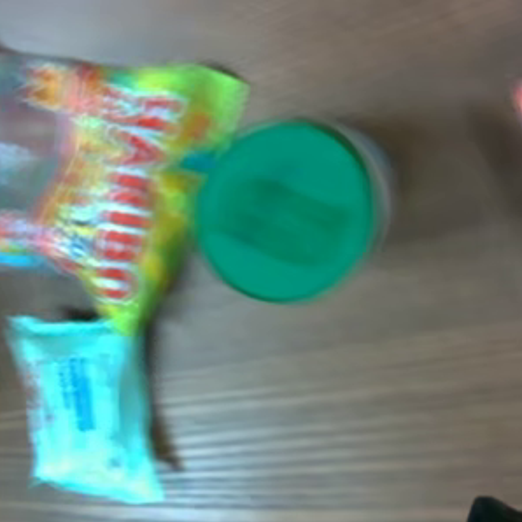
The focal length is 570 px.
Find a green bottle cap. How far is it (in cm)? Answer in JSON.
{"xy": [289, 195], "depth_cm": 20.1}
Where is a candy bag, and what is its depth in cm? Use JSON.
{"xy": [79, 361], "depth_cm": 31.8}
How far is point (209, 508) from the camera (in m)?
0.361
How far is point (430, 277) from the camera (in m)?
0.269
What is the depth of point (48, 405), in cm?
32.9
